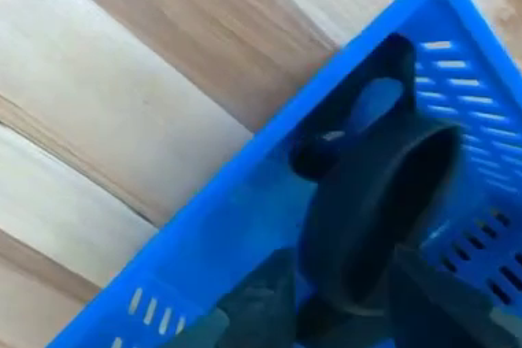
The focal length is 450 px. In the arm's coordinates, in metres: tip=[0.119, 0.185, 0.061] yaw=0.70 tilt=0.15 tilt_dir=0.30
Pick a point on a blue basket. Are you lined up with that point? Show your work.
Blue basket: at (270, 203)
Where the gripper would land: (331, 226)
Gap right in the image ≈ -0.014 m
Gap up in the image ≈ -0.014 m (as if seen from straight overhead; perspective puts the point's pixel above the landing spot)
Image right, in the arm's axes = (cos(yaw), sin(yaw)) = (cos(0.70), sin(0.70)) = (0.765, 0.644)
Image up, in the arm's axes = (-sin(yaw), cos(yaw)) = (-0.644, 0.765)
Move = gap right × image right + gap up × image up = -0.014 × (0.765, 0.644) + (-0.014) × (-0.644, 0.765) = (-0.002, -0.020) m
New position = tip + move = (0.119, 0.185) + (-0.002, -0.020) = (0.117, 0.165) m
Length of the move = √((-0.002)² + (-0.020)²) = 0.02010 m
Lined up (within 0.02 m)? 0.02010 ≥ 0.02, so no
